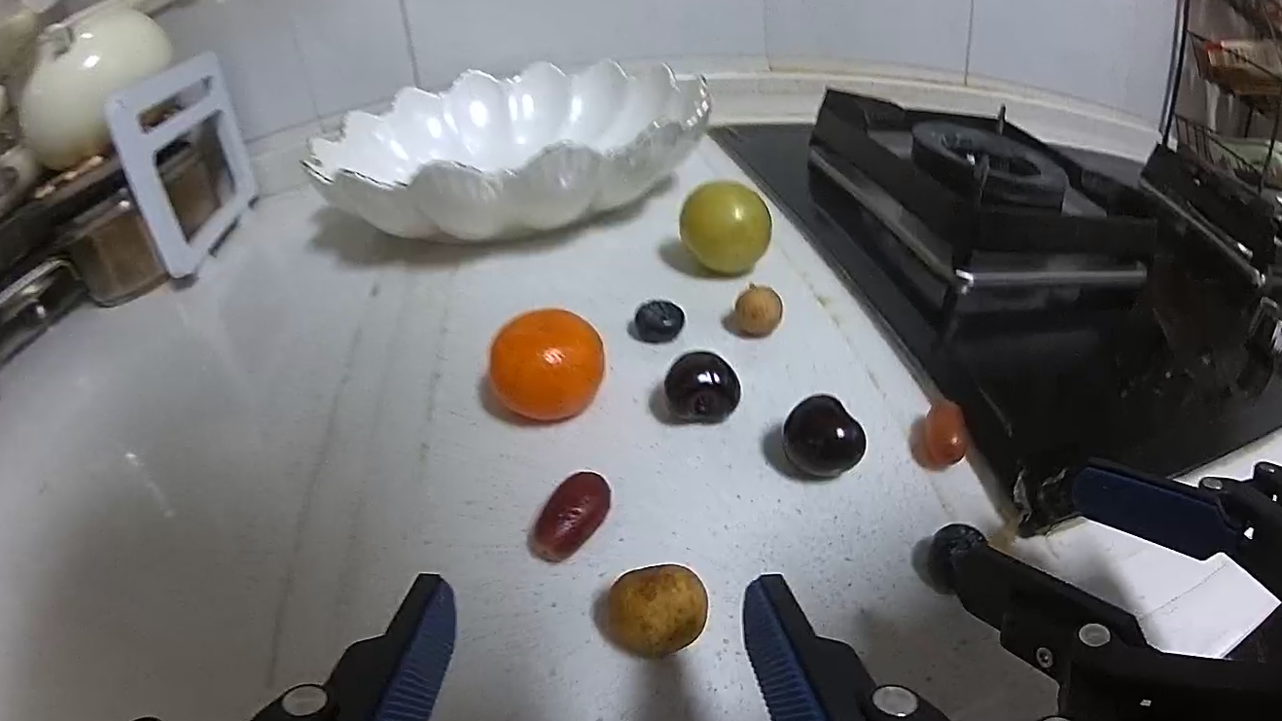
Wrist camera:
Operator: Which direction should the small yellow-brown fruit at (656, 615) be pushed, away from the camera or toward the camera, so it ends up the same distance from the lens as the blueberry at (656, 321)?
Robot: away from the camera
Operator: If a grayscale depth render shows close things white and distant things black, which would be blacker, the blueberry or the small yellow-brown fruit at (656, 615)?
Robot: the blueberry
